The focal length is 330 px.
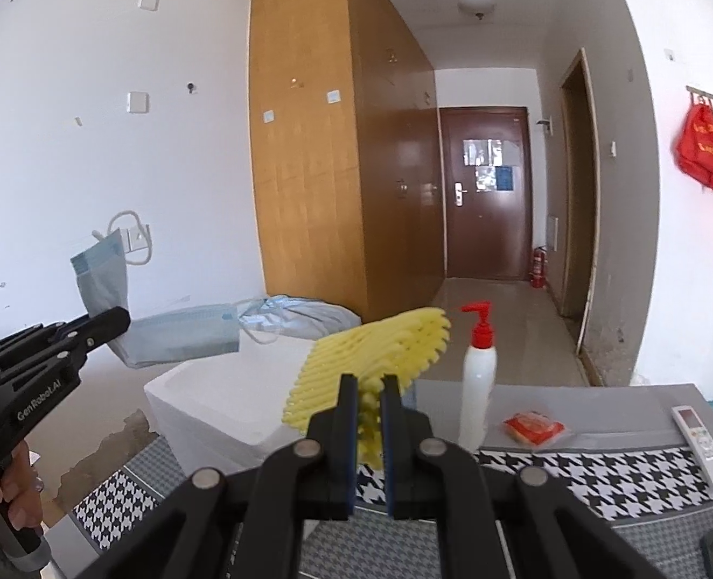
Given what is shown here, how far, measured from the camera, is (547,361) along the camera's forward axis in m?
1.851

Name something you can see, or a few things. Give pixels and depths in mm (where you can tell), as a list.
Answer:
- yellow foam net (367, 357)
- houndstooth tablecloth (608, 476): 269 mm
- white remote (703, 436)
- red packet (535, 428): 365 mm
- white foam box (216, 411): 251 mm

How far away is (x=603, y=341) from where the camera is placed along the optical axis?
142.4cm

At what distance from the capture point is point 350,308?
1.585 m

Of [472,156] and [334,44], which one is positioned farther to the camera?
[472,156]

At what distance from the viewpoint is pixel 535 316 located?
8.342ft

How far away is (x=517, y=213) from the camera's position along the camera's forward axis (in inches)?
130.97

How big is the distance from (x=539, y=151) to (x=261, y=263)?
124.77 inches

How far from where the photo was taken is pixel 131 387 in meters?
0.978

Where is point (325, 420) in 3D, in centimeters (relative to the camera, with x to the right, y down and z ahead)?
(-1.0, 4.0, 9.5)

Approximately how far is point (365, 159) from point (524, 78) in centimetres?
291.9

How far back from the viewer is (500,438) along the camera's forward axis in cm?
39.0

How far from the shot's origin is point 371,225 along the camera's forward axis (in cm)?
153.1

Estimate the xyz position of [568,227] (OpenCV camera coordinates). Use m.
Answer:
(1.709, -0.512, 2.236)

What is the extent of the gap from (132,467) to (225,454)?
27.8 centimetres

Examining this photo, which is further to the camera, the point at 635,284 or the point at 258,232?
the point at 258,232

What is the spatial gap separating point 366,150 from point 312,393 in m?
1.454

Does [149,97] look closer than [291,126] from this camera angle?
Yes
